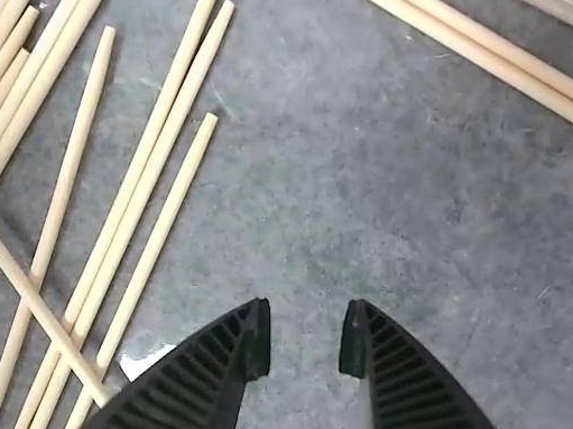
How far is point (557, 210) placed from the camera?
0.173m

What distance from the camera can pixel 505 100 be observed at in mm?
174

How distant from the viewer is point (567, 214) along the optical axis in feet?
0.566

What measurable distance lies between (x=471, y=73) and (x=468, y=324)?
8.7cm

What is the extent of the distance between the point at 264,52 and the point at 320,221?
0.064 metres

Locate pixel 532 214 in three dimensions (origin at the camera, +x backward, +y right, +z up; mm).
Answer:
(-174, 84, 0)

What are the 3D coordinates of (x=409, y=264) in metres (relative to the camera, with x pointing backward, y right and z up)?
(-0.182, 0.044, -0.018)

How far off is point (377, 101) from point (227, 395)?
0.120 m

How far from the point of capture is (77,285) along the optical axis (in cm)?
20.1

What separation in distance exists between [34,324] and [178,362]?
132 millimetres

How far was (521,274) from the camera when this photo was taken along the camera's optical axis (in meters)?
0.176

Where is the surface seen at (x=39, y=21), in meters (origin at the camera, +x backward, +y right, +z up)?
(-0.197, -0.093, 0.073)

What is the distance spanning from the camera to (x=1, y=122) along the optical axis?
0.656ft

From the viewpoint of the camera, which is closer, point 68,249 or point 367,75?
point 367,75

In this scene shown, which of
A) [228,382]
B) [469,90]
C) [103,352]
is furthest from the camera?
[103,352]

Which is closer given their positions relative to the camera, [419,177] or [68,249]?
[419,177]

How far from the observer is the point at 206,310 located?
0.195 meters

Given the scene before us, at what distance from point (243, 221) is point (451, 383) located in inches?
4.24

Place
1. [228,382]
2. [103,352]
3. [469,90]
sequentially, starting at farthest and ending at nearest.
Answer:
[103,352] > [469,90] > [228,382]

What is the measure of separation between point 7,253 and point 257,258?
100 millimetres

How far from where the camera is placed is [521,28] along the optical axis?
0.171m

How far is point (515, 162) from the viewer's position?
0.572 feet

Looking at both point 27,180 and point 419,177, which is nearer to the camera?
point 419,177
